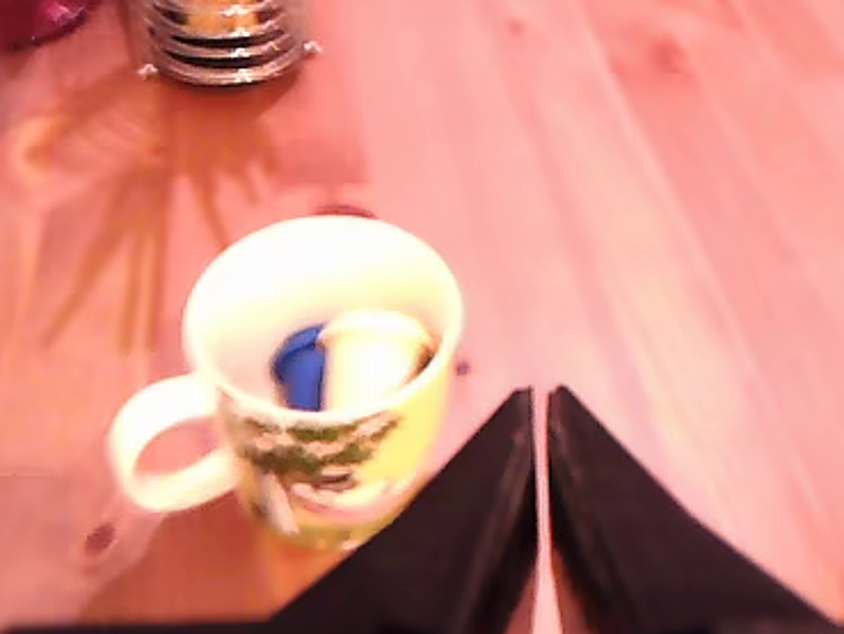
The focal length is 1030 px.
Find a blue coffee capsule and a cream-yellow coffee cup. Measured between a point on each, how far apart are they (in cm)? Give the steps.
Blue coffee capsule: at (298, 367), depth ≈ 34.7 cm
Cream-yellow coffee cup: at (330, 479), depth ≈ 30.7 cm
Offset in the image plane ≈ 3.2 cm
Depth offset = 34.7 - 30.7 = 4.0 cm
Total distance = sqrt(offset in the image plane^2 + depth offset^2) = sqrt(3.2^2 + 4.0^2) = 5.1 cm
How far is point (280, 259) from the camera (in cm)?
34.3
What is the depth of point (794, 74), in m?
0.576
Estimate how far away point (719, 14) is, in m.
0.619
